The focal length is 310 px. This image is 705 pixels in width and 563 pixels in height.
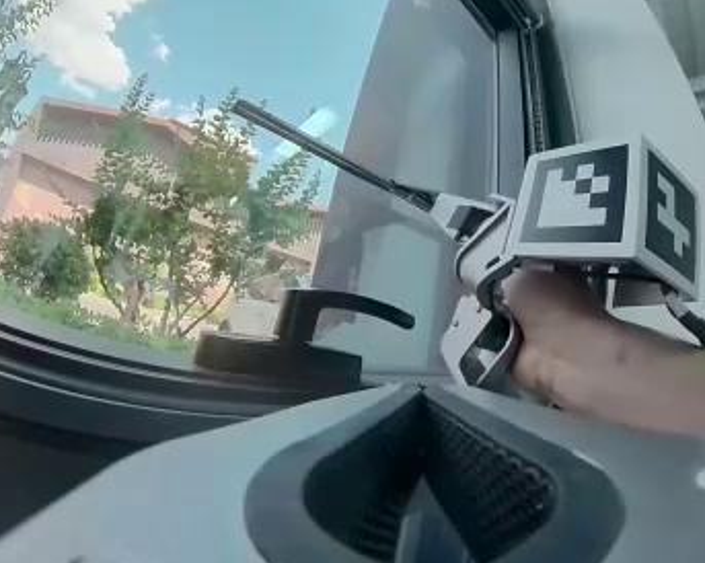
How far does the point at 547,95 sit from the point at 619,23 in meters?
0.261

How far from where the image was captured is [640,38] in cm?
32.1

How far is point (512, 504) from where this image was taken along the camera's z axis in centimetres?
6.4

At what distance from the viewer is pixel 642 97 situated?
0.328 meters

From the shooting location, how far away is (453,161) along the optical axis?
0.485m

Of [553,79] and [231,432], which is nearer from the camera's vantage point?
[231,432]

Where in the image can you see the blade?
(338, 157)

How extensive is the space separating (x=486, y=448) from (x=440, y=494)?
0.038 metres

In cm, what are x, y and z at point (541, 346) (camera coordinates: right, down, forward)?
(9.8, 3.7, 14.4)

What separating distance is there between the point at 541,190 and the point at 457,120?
448mm

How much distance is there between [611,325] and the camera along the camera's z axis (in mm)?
121

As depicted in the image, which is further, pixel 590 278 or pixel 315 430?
pixel 590 278

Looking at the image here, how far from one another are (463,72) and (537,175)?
0.525 metres

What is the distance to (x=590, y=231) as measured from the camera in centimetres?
10.4

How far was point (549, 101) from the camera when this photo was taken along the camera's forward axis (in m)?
0.448

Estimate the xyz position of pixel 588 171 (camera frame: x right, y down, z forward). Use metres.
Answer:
(0.107, -0.049, 0.110)

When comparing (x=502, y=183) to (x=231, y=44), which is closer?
(x=231, y=44)

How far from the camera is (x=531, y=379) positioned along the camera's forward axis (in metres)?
0.153
